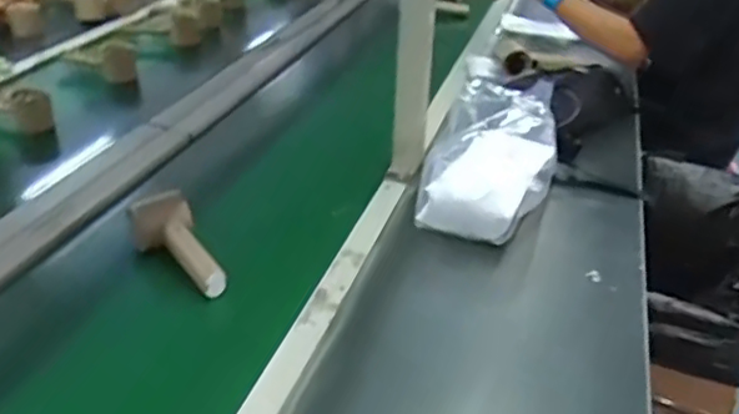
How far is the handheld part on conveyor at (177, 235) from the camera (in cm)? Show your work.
Edge pixels: (154, 194), (209, 298)
True size ≈ 12.7 cm
Size in pixels = sqrt((209 - 154)^2 + (298 - 194)^2) = 118 px
Focal length ≈ 730 px
Distance from the camera = focal length * true size / size in pixels = 730 * 12.7 / 118 = 78.6 cm
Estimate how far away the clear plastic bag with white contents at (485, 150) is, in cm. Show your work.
Edge pixels: (490, 57), (425, 228)
True size ≈ 24.9 cm
Size in pixels = sqrt((490 - 425)^2 + (228 - 57)^2) = 183 px
Distance from the camera = focal length * true size / size in pixels = 730 * 24.9 / 183 = 99.3 cm
